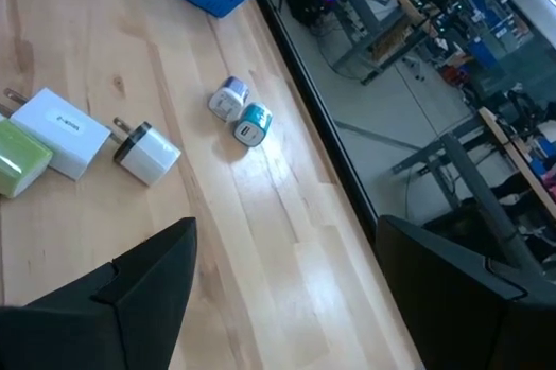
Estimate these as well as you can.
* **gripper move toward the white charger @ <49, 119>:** Left: 5.4 inches, up: 0.6 inches, forward: 4.1 inches.
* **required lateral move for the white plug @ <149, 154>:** Left.
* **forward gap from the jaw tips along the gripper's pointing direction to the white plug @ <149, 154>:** 5.0 inches.
